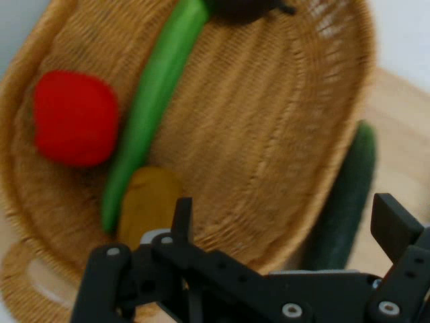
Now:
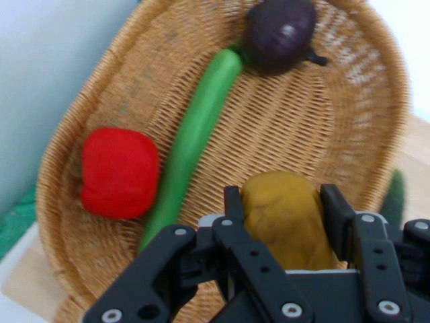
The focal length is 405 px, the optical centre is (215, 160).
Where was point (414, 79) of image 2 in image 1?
[389, 32]
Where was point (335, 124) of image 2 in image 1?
[306, 77]
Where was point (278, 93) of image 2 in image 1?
[249, 43]
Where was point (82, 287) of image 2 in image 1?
[37, 233]
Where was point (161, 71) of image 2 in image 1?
[125, 15]
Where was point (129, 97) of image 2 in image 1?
[88, 42]
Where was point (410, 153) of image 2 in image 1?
[380, 108]
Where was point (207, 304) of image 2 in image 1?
hidden
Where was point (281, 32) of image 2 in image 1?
out of view
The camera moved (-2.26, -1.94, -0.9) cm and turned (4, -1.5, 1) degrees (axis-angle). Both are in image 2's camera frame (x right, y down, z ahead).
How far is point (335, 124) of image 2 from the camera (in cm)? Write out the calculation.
Match in image 1: (306, 77)
Lens distortion: small
Corrected for the turn = (306, 77) rotated by (-4, 1.5, -1) degrees = (315, 104)
Shift in x = 315 − 335 = -20 px
Pixels from centre = 315 − 215 = 100 px
Depth = (focal length × move right − pixels from centre × move ahead) ÷ shift = (405 × (-2.26) − 100 × (-0.9)) ÷ (-20) = (-915.3 − (-90)) ÷ (-20) = -825.3 ÷ (-20) = 41.3 cm
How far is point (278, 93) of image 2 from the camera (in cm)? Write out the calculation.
Match in image 1: (249, 43)
Lens distortion: small
Corrected for the turn = (249, 43) rotated by (-4, 1.5, -1) degrees = (257, 72)
Shift in x = 257 − 278 = -21 px
Pixels from centre = 257 − 215 = 42 px
Depth = (focal length × move right − pixels from centre × move ahead) ÷ shift = (405 × (-2.26) − 42 × (-0.9)) ÷ (-21) = (-915.3 − (-37.8)) ÷ (-21) = -877.5 ÷ (-21) = 41.8 cm
